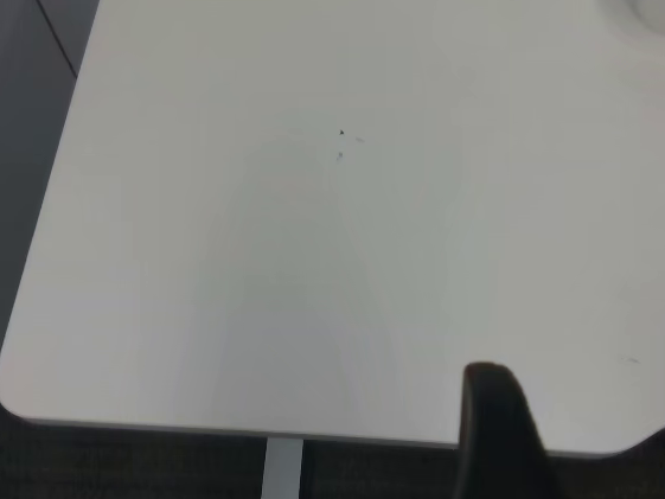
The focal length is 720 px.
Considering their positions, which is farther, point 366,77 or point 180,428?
point 366,77

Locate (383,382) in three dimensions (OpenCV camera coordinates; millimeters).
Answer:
(33, 87, 475)

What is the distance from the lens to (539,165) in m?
0.541

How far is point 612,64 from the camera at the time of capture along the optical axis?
57.9 centimetres

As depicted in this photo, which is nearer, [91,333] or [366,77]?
[91,333]

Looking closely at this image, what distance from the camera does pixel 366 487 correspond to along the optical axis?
3.814ft

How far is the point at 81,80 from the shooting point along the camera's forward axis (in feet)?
1.945

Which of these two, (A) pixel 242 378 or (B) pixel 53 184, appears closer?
(A) pixel 242 378

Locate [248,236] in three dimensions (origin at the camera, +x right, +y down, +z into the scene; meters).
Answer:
(-0.061, -0.009, 0.526)

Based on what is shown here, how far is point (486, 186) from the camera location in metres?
0.535

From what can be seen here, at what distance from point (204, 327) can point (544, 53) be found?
34.5 cm

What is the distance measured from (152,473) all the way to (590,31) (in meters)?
0.948

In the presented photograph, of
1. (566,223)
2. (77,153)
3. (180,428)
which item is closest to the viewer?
(180,428)

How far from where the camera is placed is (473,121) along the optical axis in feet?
1.839

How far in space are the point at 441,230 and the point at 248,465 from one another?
78.9 cm

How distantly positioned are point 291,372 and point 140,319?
4.38 inches

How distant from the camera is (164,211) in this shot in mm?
537

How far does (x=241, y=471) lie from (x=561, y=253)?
2.698ft

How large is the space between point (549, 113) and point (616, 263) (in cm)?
13.2

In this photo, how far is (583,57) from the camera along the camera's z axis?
1.911 feet

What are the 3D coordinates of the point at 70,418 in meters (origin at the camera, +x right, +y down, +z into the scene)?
(-0.168, 0.109, 0.474)

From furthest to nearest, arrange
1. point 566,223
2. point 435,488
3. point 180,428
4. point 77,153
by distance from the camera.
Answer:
point 435,488 → point 77,153 → point 566,223 → point 180,428

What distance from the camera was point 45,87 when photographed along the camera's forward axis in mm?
1033
